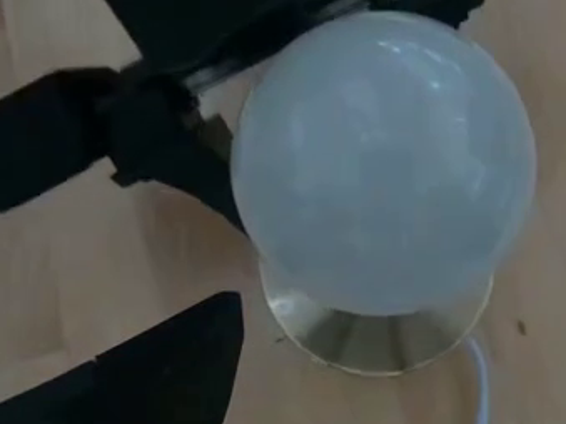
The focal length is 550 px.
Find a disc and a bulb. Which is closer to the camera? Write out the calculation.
Disc: pixel (373, 346), depth ≈ 22.5 cm
Bulb: pixel (384, 154), depth ≈ 9.8 cm
Depths: 9.8 < 22.5
Closer to the camera: bulb
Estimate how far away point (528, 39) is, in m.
0.26
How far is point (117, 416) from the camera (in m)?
0.06
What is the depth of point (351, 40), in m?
0.10
